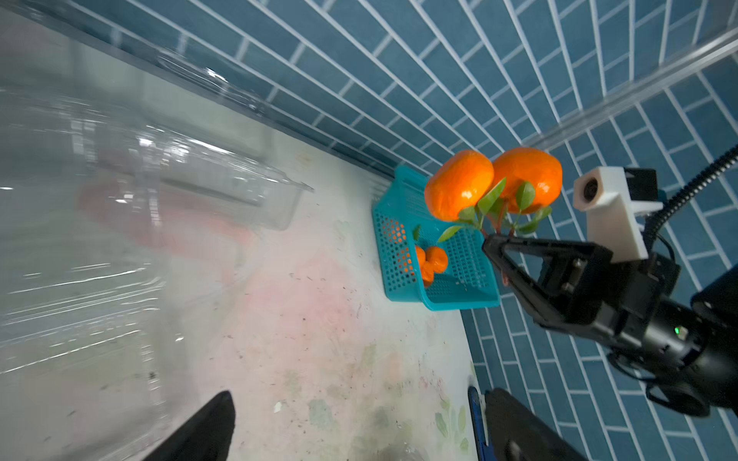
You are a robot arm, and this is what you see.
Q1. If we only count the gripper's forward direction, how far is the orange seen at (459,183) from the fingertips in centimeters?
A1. 16.4 cm

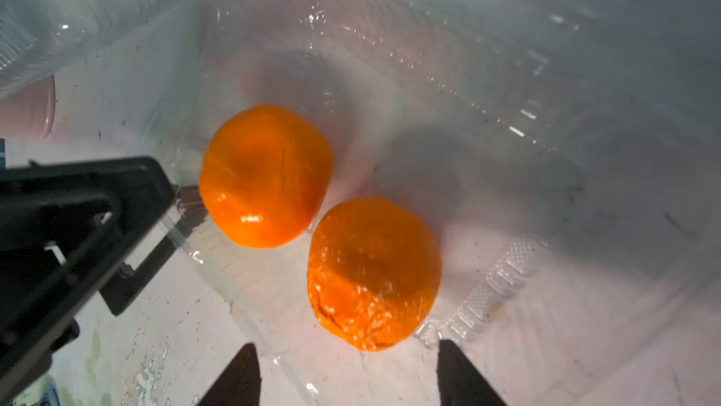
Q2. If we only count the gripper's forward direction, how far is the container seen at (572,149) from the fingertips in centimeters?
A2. 4.7 cm

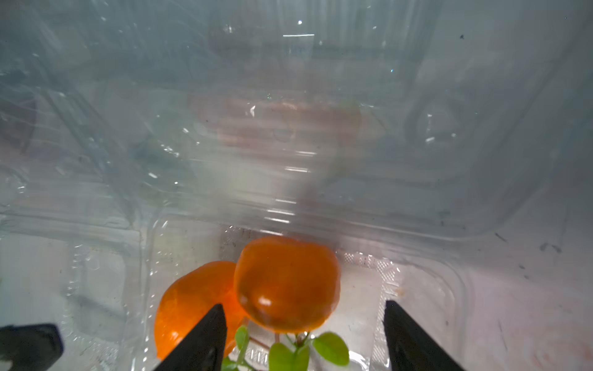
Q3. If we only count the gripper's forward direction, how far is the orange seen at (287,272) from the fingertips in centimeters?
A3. 1.9 cm

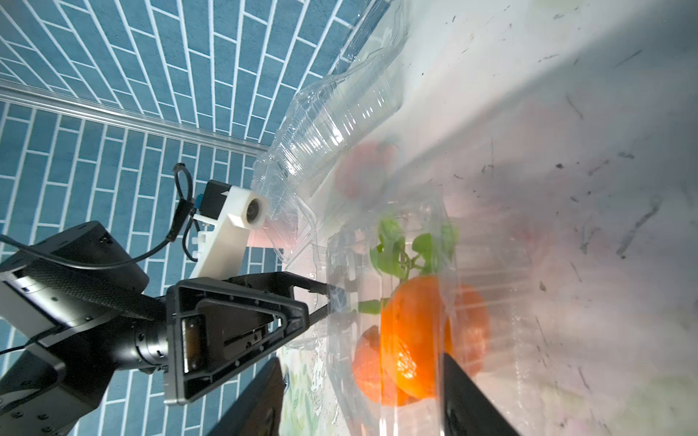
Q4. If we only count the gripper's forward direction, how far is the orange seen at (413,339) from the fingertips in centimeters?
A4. 2.5 cm

